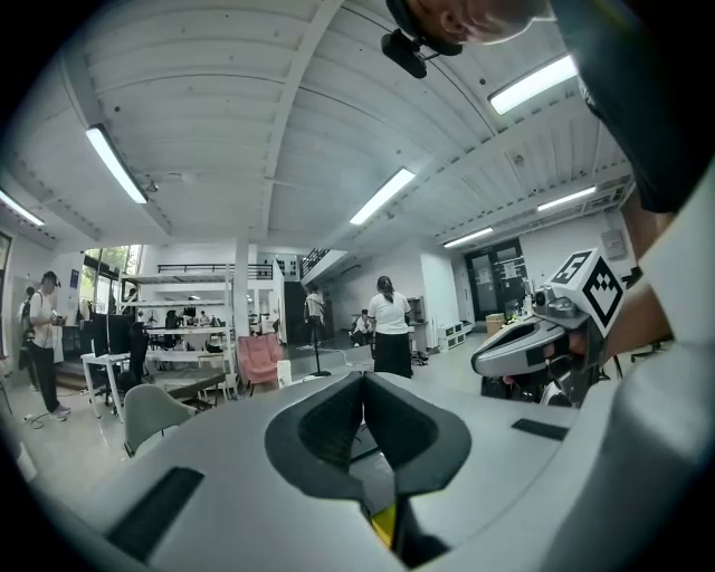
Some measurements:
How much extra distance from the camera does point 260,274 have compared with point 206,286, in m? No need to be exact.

Just about 1.7 meters.

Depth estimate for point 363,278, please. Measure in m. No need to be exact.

The camera is 5.2 meters from point 363,278.

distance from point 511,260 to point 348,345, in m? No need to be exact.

I'd say 5.2 meters.

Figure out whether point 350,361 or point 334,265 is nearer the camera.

Point 350,361, it seems.

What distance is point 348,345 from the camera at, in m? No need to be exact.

4.0 meters.

